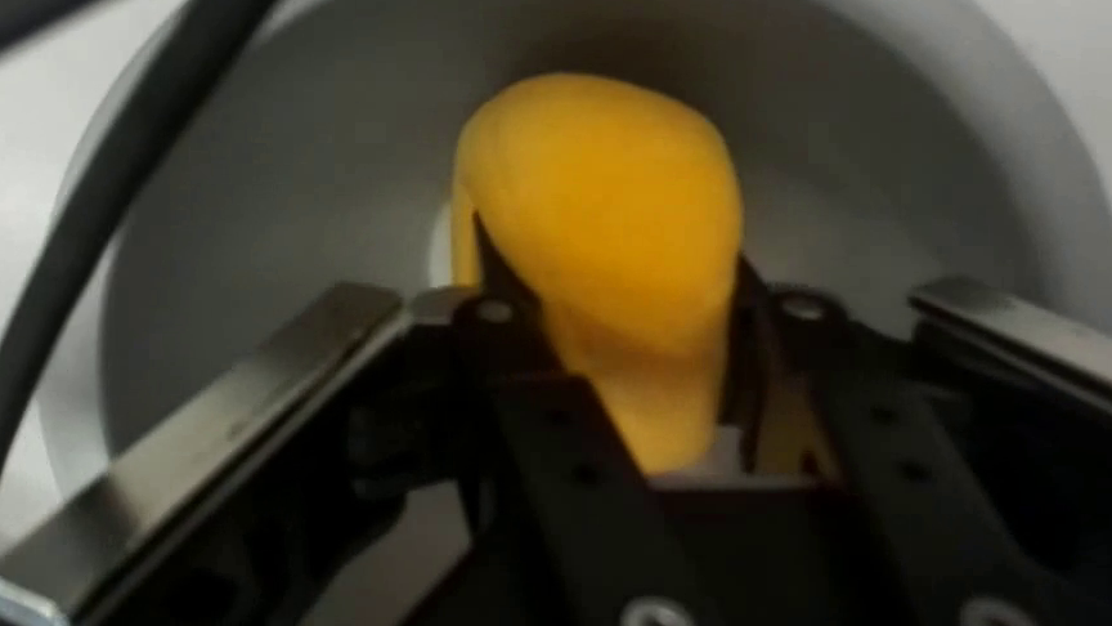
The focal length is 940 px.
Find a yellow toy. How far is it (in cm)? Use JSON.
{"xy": [605, 174], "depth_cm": 13.1}
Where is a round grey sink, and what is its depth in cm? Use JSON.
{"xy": [875, 95], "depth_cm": 13.2}
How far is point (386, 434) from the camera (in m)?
0.118
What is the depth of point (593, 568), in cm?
7.3
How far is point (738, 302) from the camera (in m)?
0.135
